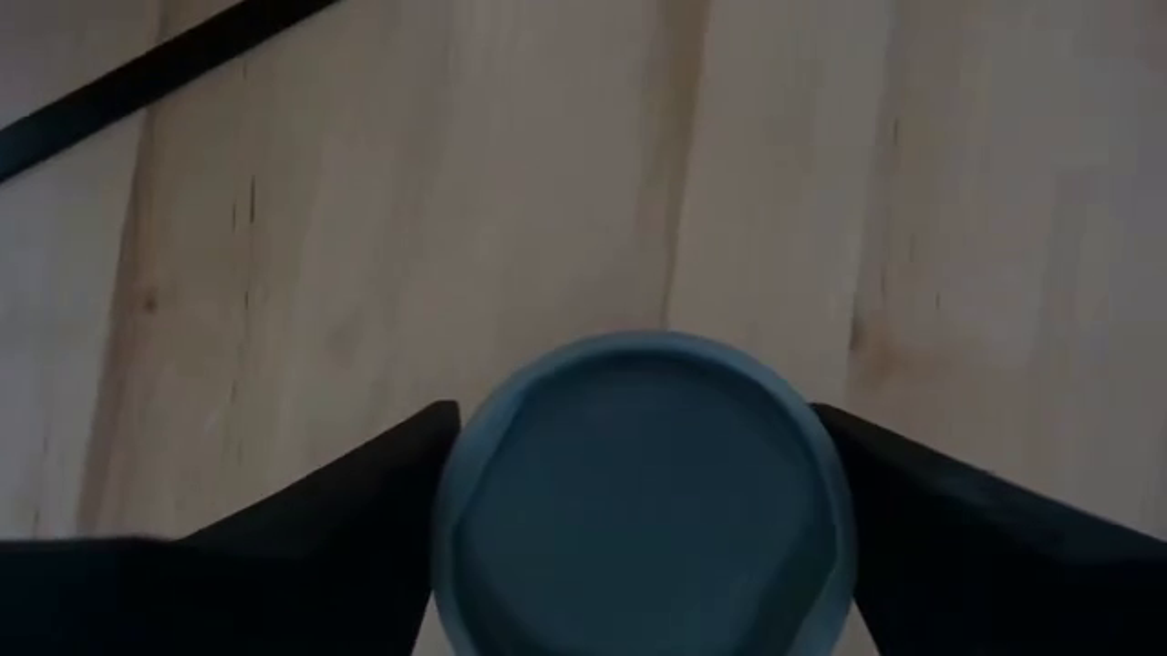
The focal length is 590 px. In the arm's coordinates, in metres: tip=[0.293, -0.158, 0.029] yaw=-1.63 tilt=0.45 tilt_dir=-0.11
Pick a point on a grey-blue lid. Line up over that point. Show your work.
Grey-blue lid: pixel (642, 491)
Spot straight below the gripper: (641, 436)
Error right in the picture ≈ -0.002 m
Error up in the picture ≈ -0.008 m
Picture right, in the arm's axes = (cos(yaw), sin(yaw)) = (cos(-1.63), sin(-1.63)) = (-0.059, -0.998)
Picture up, in the arm's axes = (-sin(yaw), cos(yaw)) = (0.998, -0.059)
Move = error right × picture right + error up × picture up = -0.002 × (-0.059, -0.998) + (-0.008) × (0.998, -0.059) = (-0.008, 0.002) m
Goal = tip + move = (0.293, -0.158) + (-0.008, 0.002) = (0.285, -0.156) m
Length of the move = √((-0.008)² + 0.002²) = 0.008 m
Lined up before the move (within 0.02 m)? 0.008 < 0.02, so yes
